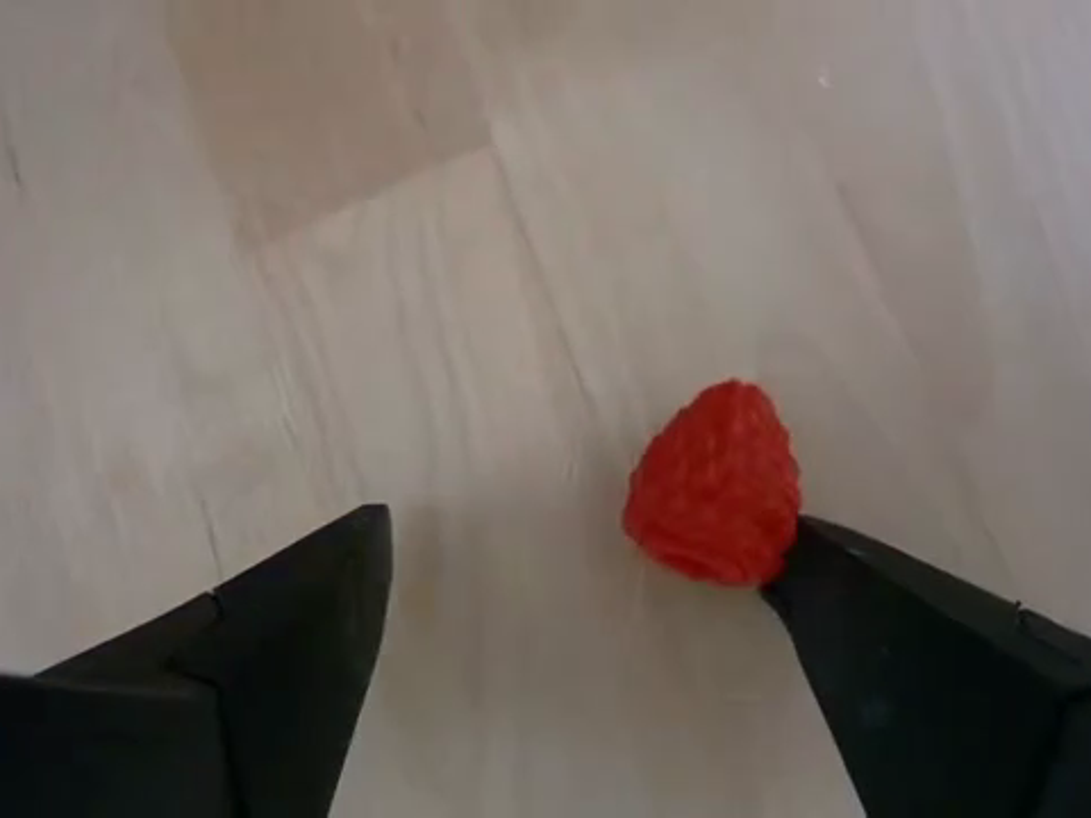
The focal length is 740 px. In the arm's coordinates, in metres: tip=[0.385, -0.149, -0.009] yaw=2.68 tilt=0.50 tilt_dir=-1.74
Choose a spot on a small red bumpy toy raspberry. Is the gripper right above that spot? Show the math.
Small red bumpy toy raspberry: at (712, 482)
Where the gripper would land: (581, 544)
Offset right in the picture ≈ 0.017 m
Offset up in the picture ≈ 0.008 m
Picture right, in the arm's axes = (cos(yaw), sin(yaw)) = (cos(2.68), sin(2.68)) = (-0.895, 0.445)
Picture up, in the arm's axes = (-sin(yaw), cos(yaw)) = (-0.445, -0.895)
Move = offset right × picture right + offset up × picture up = 0.017 × (-0.895, 0.445) + 0.008 × (-0.445, -0.895) = (-0.019, 0.000) m
Goal = tip + move = (0.385, -0.149) + (-0.019, 0.000) = (0.366, -0.149) m
Distance to move = √((-0.019)² + 0.000²) = 0.019 m
Lined up (within 0.02 m)? 0.019 < 0.02, so yes
